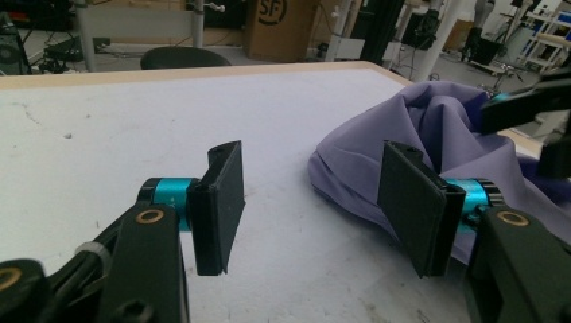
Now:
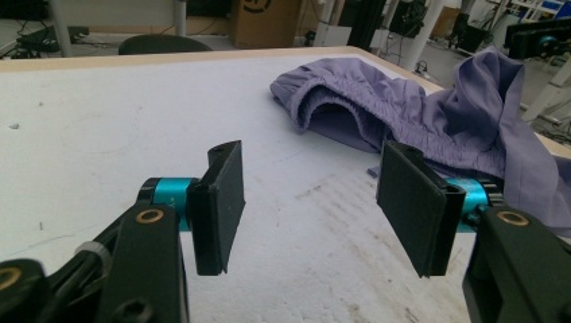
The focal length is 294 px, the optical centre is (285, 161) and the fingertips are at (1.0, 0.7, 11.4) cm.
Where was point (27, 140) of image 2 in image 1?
[79, 149]
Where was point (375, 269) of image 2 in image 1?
[389, 274]
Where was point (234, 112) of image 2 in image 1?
[258, 125]
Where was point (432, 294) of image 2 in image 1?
[443, 297]
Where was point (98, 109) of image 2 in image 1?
[137, 121]
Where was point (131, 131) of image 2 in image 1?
[166, 141]
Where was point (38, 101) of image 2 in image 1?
[85, 113]
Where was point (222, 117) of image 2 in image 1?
[247, 130]
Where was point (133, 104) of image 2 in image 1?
[167, 116]
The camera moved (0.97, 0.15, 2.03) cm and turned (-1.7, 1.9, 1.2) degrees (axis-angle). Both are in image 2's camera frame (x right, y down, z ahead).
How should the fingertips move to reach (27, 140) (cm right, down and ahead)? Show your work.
Match in image 1: (79, 149)
Lens distortion: small
With the camera's turn undone = (79, 149) rotated by (1.7, -1.9, -1.2) degrees = (63, 144)
Shift in x = 63 - 27 = 36 px
Pixels from centre = 63 - 285 = -222 px
Depth = (focal length × move right - pixels from centre × move ahead) / shift = (294 × 0.97 - (-222) × 2.03) / 36 = (285.18 - (-450.66)) / 36 = 735.84 / 36 = 20.4 cm
Right of the camera ≈ -18.2 cm
Down from the camera ≈ -1.5 cm
From the fingertips = (right, down, depth) - fingertips = (-18.2, -1.5, 20.4) - (1.0, 0.7, 11.4) = (-19.2, -2.2, 9.0) cm
Between the fingers? no
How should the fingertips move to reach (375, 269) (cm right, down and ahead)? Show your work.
Match in image 1: (389, 274)
Lens distortion: small
With the camera's turn undone = (389, 274) rotated by (1.7, -1.9, -1.2) degrees = (379, 261)
Shift in y = 261 - 269 = -8 px, too small to triangulate
Depth by eye ≈ 17.4 cm
Right of the camera = (x - centre x) × depth / focal length = (375 - 285) × 17.4 / 294 = 5.3 cm
Down from the camera = (y - centre y) × depth / focal length = (269 - 161) × 17.4 / 294 = 6.4 cm
From the fingertips = (right, down, depth) - fingertips = (5.3, 6.4, 17.4) - (1.0, 0.7, 11.4) = (4.3, 5.7, 6.0) cm
Between the fingers? no
